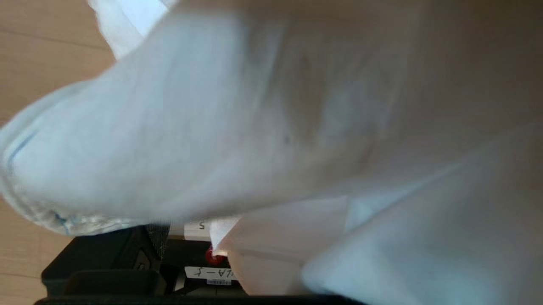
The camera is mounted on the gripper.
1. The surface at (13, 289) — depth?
Looks like 74.5 centimeters.
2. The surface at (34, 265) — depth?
Looks like 73.3 centimeters.
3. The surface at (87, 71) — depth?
Looks like 63.9 centimeters.
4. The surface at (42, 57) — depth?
Looks like 63.6 centimeters.
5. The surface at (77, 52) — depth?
Looks like 63.3 centimeters.
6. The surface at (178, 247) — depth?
Looks like 47.4 centimeters.
